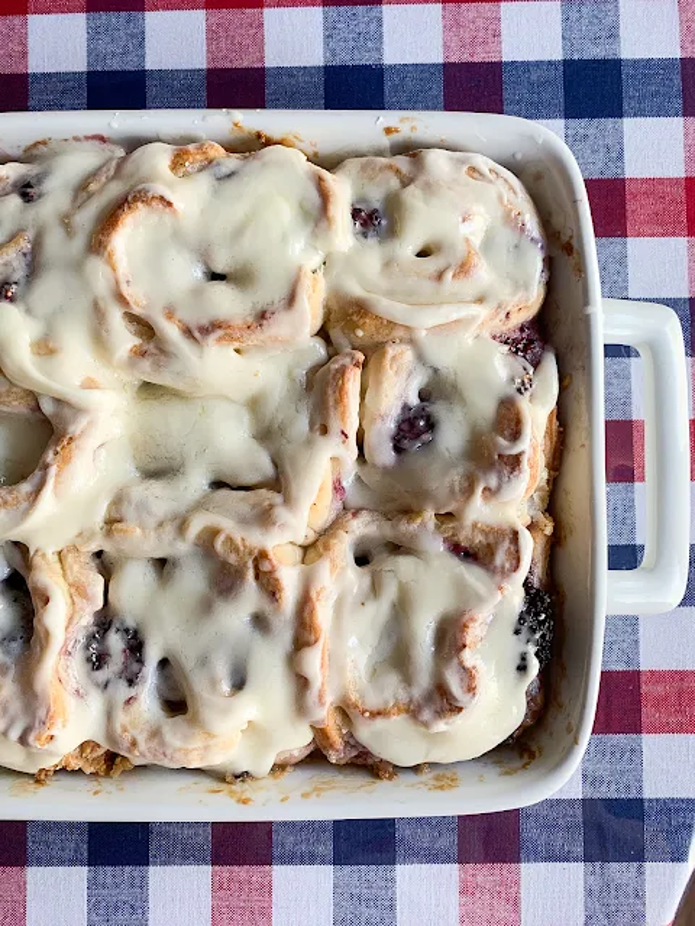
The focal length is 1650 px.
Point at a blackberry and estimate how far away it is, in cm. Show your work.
Location: (536, 621)
Endpoints: (529, 579), (540, 667)
Apparent size = √((540 - 529)² + (667 - 579)²) = 89 px
Physical size ≈ 2.9 cm
Distance = focal length · physical size / apparent size = 1650 · 2.9 / 89 = 53.8 cm
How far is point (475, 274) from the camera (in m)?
0.522
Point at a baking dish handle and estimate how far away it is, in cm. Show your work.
Location: (658, 459)
Endpoints: (652, 303), (658, 612)
Apparent size = √((658 - 652)² + (612 - 303)²) = 309 px
Physical size ≈ 10.2 cm
Distance = focal length · physical size / apparent size = 1650 · 10.2 / 309 = 54.5 cm
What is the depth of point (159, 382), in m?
0.526
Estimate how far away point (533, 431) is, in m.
0.530
